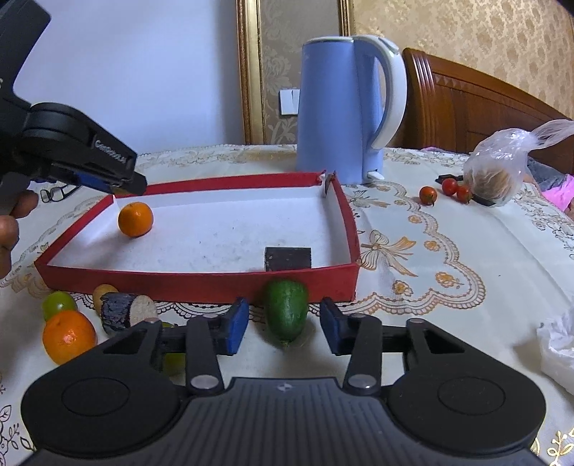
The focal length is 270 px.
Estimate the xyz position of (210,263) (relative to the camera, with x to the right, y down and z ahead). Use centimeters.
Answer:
(-6.9, 2.3, 24.3)

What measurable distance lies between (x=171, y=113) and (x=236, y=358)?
100.7 cm

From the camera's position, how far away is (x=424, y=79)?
0.81 m

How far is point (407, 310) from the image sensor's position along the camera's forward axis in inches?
7.16

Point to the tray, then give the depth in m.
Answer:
[201, 283], 0.182 m

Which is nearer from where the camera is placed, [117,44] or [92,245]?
[92,245]

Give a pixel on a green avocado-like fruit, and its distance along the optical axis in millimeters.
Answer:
(286, 310), 162 millimeters

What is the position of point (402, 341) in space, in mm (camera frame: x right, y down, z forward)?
(42, 36, 84)

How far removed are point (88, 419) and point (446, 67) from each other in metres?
1.31

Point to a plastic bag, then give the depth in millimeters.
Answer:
(498, 172), 292 millimeters

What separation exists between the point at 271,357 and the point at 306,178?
24.1 cm

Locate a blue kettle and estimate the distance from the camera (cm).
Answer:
[344, 114], 35.3 cm

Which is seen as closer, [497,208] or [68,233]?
[68,233]

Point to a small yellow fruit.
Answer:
[104, 291]

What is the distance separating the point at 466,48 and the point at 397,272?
4.374 ft

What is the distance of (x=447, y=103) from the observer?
84.6cm

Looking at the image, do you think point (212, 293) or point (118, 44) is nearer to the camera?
point (212, 293)

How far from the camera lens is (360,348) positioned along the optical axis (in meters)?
0.07

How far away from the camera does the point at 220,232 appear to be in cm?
28.7

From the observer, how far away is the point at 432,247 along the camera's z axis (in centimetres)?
24.9

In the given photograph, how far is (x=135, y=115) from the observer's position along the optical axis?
34.03 inches

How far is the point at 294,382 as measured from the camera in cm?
5.7
